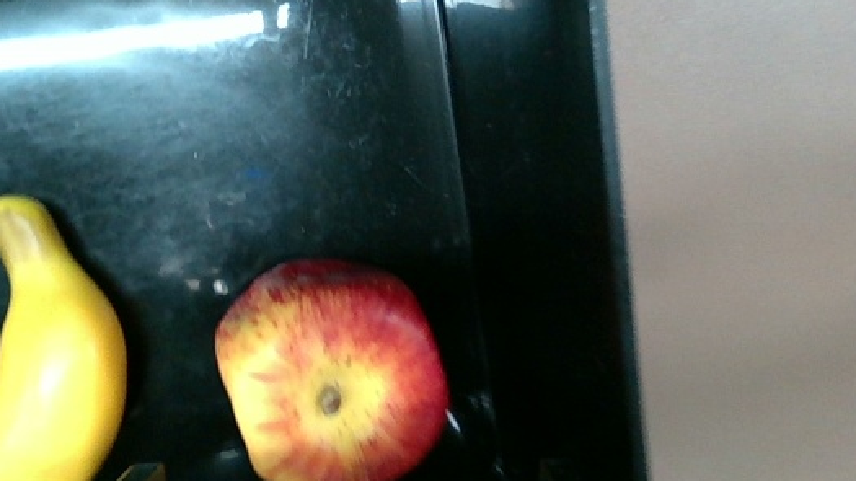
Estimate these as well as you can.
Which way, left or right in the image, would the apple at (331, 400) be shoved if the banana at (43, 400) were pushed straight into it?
Right

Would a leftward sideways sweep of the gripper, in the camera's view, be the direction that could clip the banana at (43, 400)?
Yes

